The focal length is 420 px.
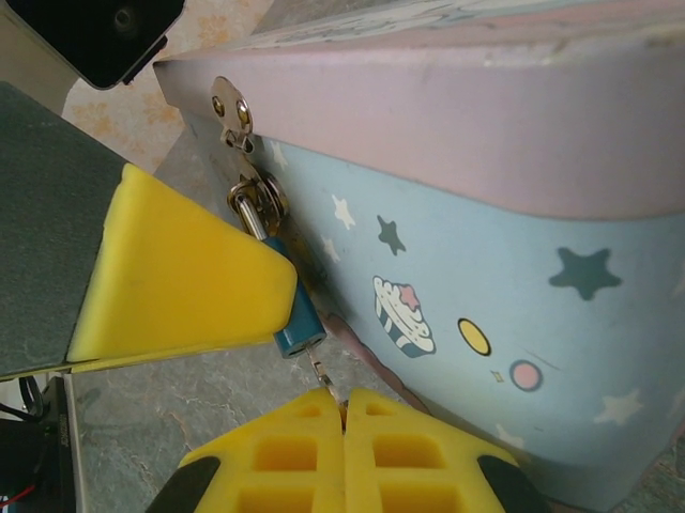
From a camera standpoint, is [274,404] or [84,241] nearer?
[84,241]

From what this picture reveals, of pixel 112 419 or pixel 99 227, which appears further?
pixel 112 419

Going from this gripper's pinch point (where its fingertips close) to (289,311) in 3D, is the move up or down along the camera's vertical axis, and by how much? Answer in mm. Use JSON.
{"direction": "up", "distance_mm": 23}

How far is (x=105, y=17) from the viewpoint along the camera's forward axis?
118mm

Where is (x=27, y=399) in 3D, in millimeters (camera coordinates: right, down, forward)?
(-357, 164, 463)

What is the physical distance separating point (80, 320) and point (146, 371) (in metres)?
0.34

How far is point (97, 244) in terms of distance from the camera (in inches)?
2.78

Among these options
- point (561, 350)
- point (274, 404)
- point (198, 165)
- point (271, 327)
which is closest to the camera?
point (561, 350)

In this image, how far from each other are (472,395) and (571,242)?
3.5cm

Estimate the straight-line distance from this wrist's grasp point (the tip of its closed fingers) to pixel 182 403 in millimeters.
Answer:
261

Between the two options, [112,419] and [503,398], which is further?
[112,419]

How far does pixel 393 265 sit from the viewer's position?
0.240 feet

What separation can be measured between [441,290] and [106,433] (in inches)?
15.79

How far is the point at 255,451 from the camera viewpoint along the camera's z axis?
6.7cm

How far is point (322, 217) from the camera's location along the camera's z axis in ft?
0.29

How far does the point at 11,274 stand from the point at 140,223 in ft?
0.07

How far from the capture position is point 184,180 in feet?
1.71

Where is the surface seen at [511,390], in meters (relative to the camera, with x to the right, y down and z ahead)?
(0.025, 0.021, 0.063)

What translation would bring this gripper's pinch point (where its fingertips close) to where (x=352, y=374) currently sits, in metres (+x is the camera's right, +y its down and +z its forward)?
(0.003, 0.030, 0.131)

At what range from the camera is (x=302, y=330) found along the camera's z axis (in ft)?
0.29

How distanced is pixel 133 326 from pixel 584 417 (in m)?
0.07

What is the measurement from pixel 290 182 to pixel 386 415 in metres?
0.05

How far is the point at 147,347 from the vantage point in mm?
72

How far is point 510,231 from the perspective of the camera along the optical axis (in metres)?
0.05

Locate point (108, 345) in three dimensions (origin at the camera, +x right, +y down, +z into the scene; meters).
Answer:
(-0.040, 0.015, 0.069)

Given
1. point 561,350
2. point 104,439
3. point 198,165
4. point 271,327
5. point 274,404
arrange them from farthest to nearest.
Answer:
point 198,165 → point 104,439 → point 274,404 → point 271,327 → point 561,350

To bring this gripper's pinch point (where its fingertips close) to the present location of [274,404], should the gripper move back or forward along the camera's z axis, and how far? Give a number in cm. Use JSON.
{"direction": "forward", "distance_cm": 15.7}
